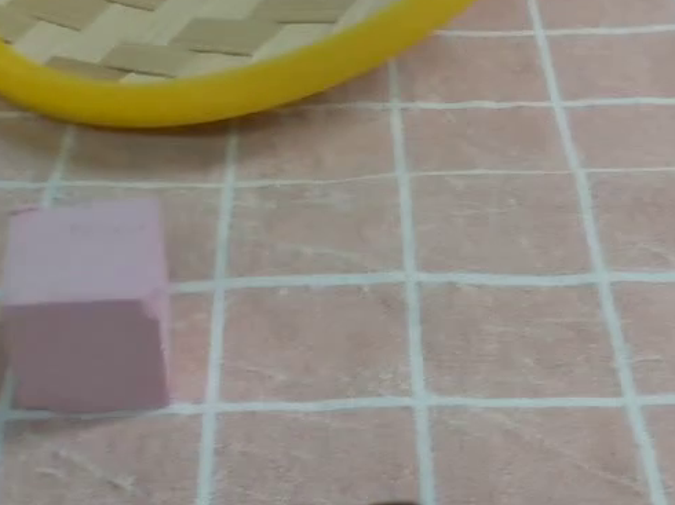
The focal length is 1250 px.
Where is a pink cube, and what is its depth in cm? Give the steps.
Pixel: (87, 280)
Edges: (79, 206), (91, 412)
Apparent size = sqrt((91 - 79)^2 + (412 - 206)^2) = 206 px
Real size: about 4.7 cm
Distance = focal length * real size / apparent size = 1250 * 4.7 / 206 = 28.5 cm
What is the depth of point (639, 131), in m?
0.359
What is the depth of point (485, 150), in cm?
35.4
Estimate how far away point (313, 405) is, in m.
0.286
